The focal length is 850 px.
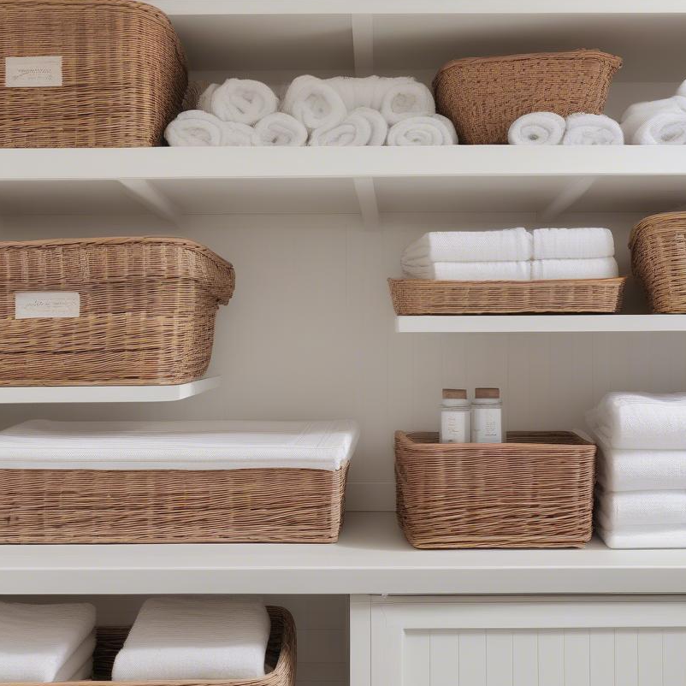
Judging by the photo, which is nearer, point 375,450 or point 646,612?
point 646,612

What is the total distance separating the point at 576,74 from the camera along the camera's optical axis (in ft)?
4.94

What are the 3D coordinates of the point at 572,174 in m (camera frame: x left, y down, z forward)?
(-0.39, -0.29, 1.45)

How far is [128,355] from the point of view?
1.44m

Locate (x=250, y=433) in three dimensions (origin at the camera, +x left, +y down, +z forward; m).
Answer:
(0.18, 0.17, 1.62)

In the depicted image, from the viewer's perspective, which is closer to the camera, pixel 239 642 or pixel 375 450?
pixel 239 642

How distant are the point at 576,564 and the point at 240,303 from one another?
88 cm

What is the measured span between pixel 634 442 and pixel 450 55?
2.79 ft

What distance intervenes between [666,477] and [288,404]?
0.78 m

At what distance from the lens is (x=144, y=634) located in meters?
1.34

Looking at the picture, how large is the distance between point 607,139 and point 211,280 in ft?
2.44

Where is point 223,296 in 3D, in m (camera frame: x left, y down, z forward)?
(0.24, -0.09, 1.71)

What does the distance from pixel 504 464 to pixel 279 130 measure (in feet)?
2.30

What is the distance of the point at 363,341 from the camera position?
1.83 m

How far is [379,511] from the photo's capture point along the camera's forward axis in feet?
5.97

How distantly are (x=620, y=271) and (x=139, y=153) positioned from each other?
3.39 feet

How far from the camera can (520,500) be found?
1.44 meters

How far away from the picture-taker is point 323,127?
1.51m

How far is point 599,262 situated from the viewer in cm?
148

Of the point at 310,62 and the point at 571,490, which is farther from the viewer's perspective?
the point at 310,62

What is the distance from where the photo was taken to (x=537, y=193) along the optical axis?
162 centimetres
